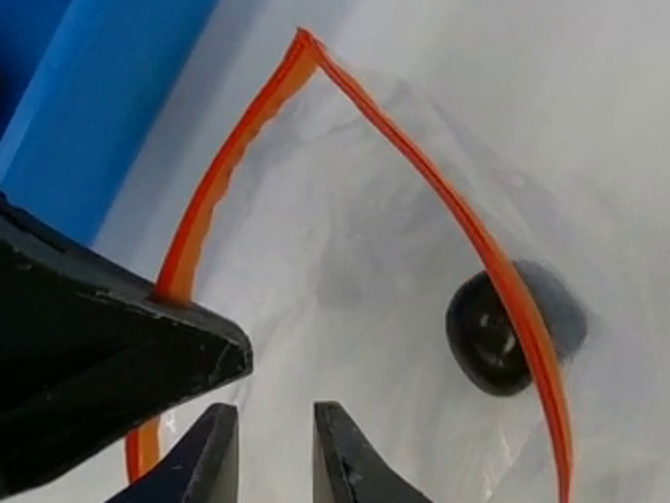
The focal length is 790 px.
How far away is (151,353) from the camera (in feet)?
0.692

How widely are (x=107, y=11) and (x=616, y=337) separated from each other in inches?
12.06

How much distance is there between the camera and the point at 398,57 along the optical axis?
471 mm

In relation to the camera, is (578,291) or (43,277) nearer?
(43,277)

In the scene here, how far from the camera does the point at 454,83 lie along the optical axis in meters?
0.456

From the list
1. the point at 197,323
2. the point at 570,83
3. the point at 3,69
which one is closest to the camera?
the point at 197,323

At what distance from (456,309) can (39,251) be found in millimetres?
243

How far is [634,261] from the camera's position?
40.3 centimetres

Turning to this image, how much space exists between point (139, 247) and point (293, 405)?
148 millimetres

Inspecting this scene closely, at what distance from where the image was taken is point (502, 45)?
45.2cm

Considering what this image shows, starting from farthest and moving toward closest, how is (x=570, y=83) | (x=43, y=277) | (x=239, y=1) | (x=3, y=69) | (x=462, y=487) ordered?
1. (x=3, y=69)
2. (x=239, y=1)
3. (x=570, y=83)
4. (x=462, y=487)
5. (x=43, y=277)

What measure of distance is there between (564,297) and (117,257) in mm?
277

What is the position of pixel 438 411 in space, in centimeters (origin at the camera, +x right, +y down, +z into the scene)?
(5.5, 8.6, 41.8)

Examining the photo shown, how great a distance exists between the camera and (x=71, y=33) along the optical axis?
394 mm

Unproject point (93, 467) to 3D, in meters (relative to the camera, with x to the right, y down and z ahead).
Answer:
(-0.153, 0.137, 0.479)

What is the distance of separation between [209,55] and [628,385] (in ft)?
1.056

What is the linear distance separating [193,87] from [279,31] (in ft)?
0.217

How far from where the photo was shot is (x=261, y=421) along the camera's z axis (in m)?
0.449

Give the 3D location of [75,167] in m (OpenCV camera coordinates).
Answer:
(-0.150, -0.048, 0.450)

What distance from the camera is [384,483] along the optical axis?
3.98 inches

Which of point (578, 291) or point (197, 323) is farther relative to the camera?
point (578, 291)

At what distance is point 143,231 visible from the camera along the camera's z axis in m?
0.503

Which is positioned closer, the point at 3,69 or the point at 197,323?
the point at 197,323
